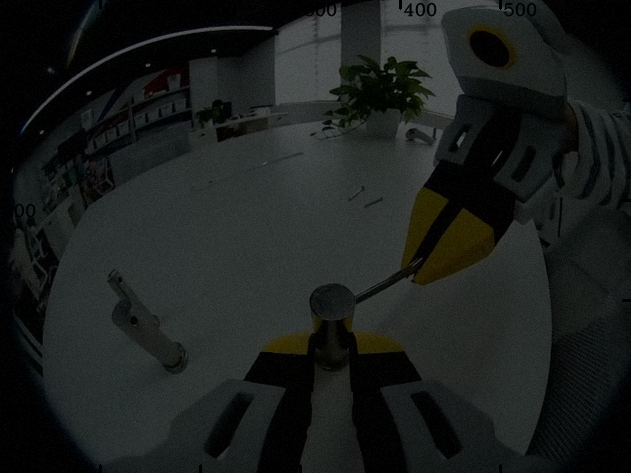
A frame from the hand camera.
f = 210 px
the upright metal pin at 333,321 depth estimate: 3.1 inches
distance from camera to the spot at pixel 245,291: 6.7 inches
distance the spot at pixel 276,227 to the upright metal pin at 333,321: 7.2 inches
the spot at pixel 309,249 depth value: 8.3 inches
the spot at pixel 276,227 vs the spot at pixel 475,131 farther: the spot at pixel 276,227
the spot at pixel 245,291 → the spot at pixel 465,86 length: 9.1 inches
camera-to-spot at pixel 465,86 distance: 3.3 inches
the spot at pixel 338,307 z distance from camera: 3.2 inches
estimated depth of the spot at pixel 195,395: 3.7 inches
